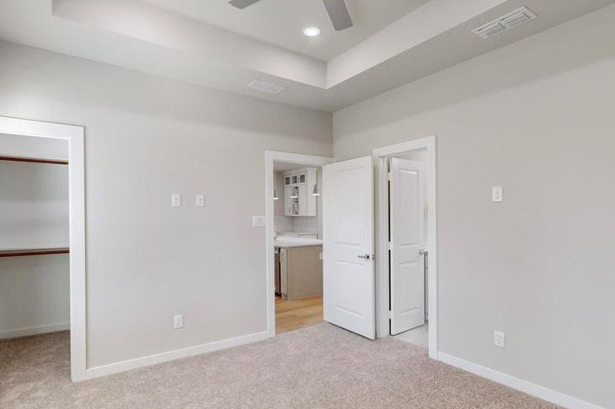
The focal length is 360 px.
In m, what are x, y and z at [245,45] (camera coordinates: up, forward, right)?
(1.39, 3.18, -0.56)

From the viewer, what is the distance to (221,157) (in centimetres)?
364

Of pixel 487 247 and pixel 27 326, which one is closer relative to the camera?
pixel 487 247

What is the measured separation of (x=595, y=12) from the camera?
101 inches

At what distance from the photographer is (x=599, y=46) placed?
2.56m

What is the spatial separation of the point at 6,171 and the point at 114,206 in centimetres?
187

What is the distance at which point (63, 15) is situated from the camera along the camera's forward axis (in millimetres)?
2336

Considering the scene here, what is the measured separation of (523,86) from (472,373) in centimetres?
236

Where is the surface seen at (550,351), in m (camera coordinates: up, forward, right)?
(-1.07, 2.73, 1.75)

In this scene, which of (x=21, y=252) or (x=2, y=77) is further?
(x=21, y=252)

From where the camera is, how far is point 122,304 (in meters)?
3.01

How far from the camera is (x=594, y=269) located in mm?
2543

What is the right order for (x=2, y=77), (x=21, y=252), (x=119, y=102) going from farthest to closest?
(x=21, y=252) > (x=119, y=102) > (x=2, y=77)

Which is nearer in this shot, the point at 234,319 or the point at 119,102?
the point at 119,102

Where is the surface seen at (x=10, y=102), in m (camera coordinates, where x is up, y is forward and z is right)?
(0.77, 2.58, -2.25)

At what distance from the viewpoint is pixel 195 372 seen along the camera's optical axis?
3004 millimetres

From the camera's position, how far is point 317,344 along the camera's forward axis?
3.74 m

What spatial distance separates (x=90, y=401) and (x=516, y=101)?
3.92 m

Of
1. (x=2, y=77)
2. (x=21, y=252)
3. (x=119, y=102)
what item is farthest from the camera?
(x=21, y=252)

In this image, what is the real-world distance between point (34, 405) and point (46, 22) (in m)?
2.69

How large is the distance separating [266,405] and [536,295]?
7.06 feet

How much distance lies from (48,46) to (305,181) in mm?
5075

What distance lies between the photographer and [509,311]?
2962 mm
